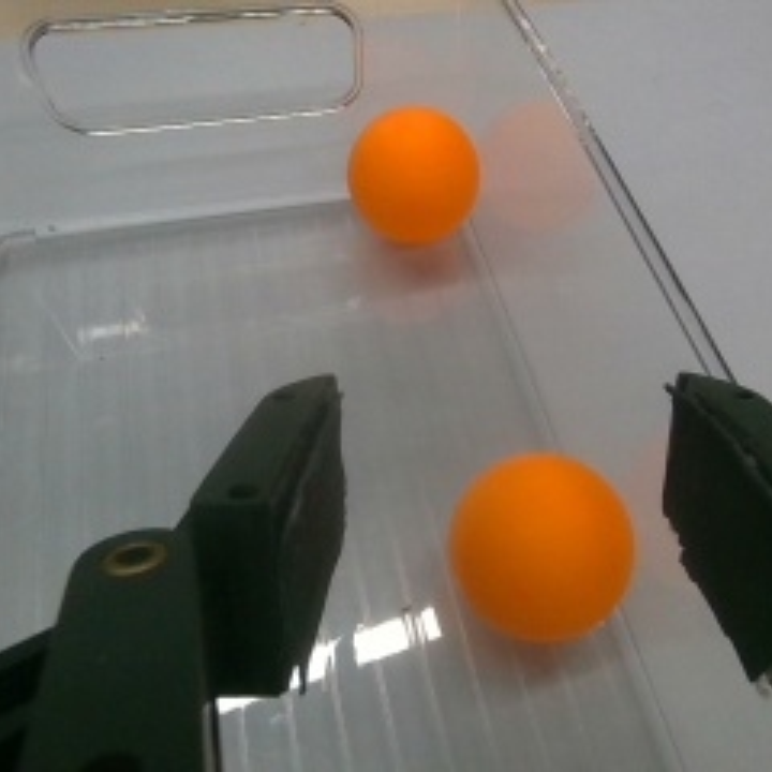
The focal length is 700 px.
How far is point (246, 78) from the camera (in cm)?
27.3
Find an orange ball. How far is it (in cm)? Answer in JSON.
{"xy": [538, 538], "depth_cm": 14.5}
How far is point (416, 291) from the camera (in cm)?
22.4
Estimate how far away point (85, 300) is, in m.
0.213
